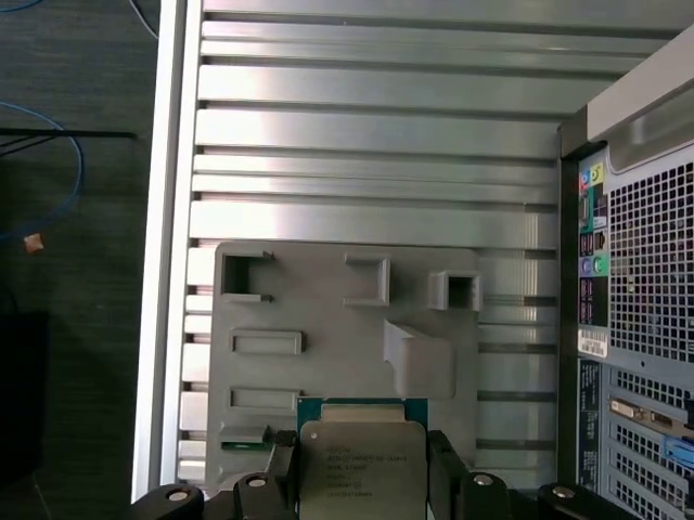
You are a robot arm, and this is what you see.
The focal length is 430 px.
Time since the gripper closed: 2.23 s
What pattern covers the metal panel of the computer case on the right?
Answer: It has a grid of small dark ventilation holes.
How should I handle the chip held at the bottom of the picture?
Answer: Gently, by its edges only.
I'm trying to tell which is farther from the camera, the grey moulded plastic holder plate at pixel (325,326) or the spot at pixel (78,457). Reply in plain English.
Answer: Of the grey moulded plastic holder plate at pixel (325,326) and the spot at pixel (78,457), the camera is farther from the spot at pixel (78,457).
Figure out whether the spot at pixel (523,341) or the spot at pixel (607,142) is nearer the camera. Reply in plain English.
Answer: Comparing the spot at pixel (607,142) and the spot at pixel (523,341), the smaller distance from the camera belongs to the spot at pixel (607,142).
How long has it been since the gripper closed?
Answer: 2.23 s
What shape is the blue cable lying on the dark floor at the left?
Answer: It bends round in a loose curve.
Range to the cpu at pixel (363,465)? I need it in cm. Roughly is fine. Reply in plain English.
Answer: Seen from the camera, the cpu at pixel (363,465) lies at a depth of 14 cm.
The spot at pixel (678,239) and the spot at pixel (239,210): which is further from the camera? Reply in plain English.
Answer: Of the spot at pixel (678,239) and the spot at pixel (239,210), the one farther from the camera is the spot at pixel (239,210).
